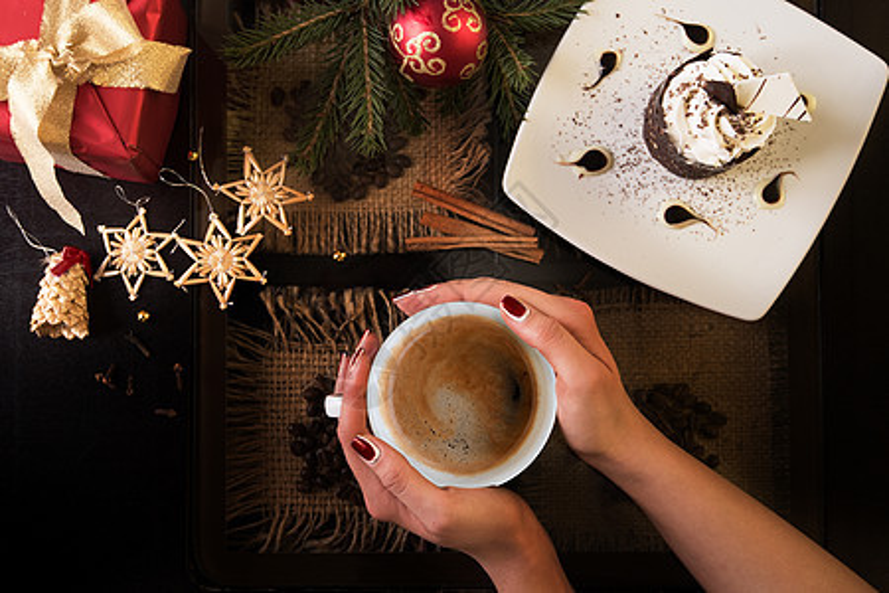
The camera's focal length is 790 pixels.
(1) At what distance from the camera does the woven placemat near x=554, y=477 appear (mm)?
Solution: 480 mm or so.
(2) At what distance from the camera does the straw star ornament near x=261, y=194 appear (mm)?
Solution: 444 mm or so.
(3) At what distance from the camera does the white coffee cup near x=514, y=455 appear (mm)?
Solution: 428 mm or so.
